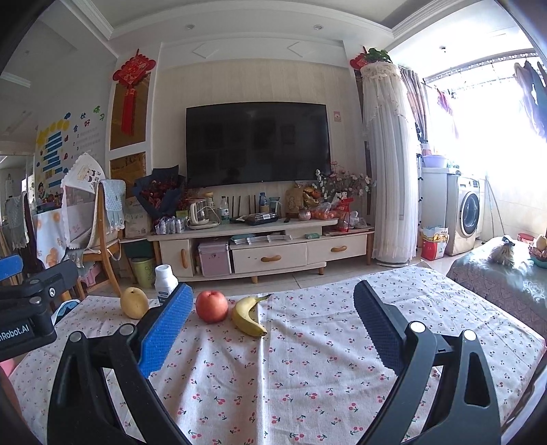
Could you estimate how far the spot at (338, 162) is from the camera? The spot at (338, 162) sits about 1795 millimetres away.
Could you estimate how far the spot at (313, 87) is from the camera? The spot at (313, 87) sits about 1642 millimetres away.
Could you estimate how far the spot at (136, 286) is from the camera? The spot at (136, 286) sits about 1465 millimetres away.
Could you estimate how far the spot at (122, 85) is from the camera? The spot at (122, 85) sits about 1296 millimetres away.
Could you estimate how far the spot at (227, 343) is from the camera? The spot at (227, 343) sits about 363 millimetres away.
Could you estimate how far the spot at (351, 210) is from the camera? The spot at (351, 210) sits about 1668 millimetres away.
